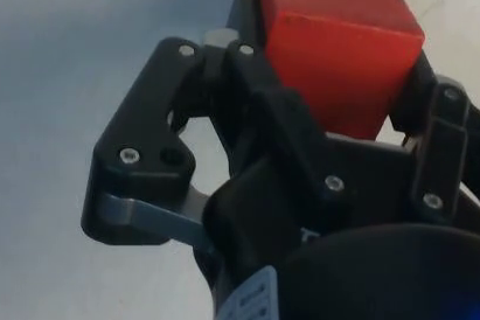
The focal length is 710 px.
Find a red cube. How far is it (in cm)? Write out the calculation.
Location: (335, 37)
Endpoints: (263, 30), (414, 62)
Apparent size = √((414 - 263)² + (62 - 30)²) = 154 px
Real size ≈ 4.6 cm
Distance from the camera = focal length · real size / apparent size = 710 · 4.6 / 154 = 21.2 cm
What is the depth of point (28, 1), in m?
0.298
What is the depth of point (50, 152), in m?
0.351
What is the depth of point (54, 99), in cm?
33.1
